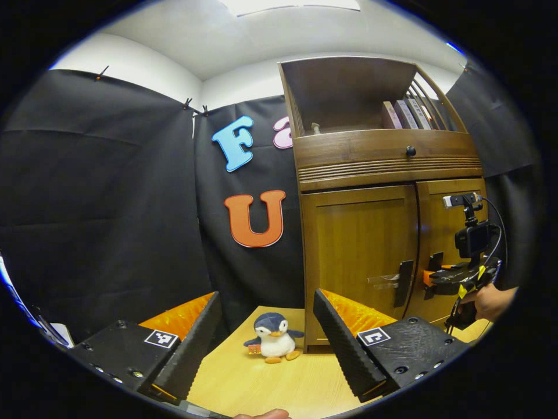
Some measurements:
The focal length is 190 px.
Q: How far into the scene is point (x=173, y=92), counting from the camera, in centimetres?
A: Approximately 109.2 cm.
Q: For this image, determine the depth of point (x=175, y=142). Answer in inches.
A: Approximately 30.4 in.
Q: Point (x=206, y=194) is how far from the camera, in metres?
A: Approximately 0.879 m.
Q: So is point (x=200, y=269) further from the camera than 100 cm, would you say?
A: Nope.
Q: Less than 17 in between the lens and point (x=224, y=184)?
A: Nope.
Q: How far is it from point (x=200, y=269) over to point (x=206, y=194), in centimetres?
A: Approximately 41.8 cm.
